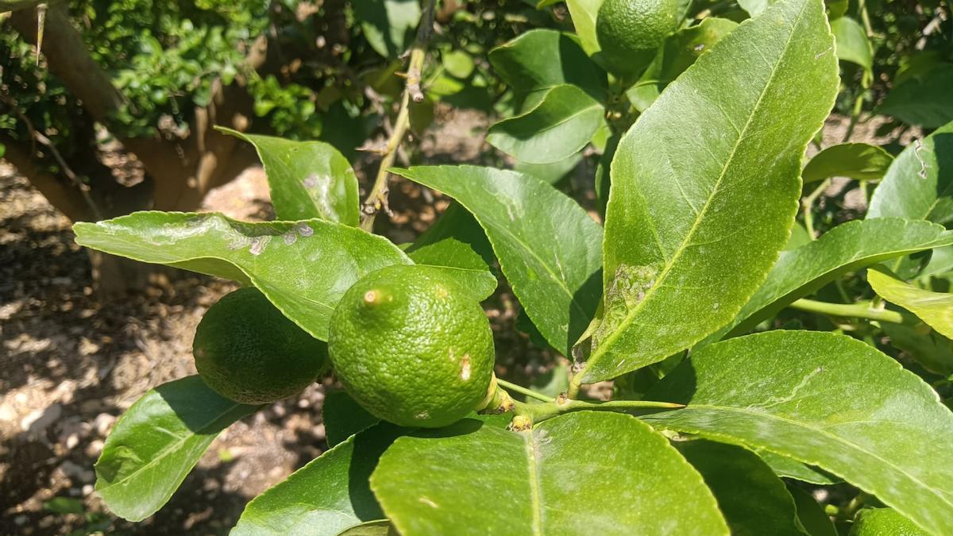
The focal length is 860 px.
Prompt: teleop here, will the green lemon located at 411,347 fit between the pads at 60 mm open?
Response: Yes.

Prompt: For this image, determine the depth of the glossy green leaf located at 542,480. Report lengths in millimeters. A rough figure will do.
Response: 207 mm.

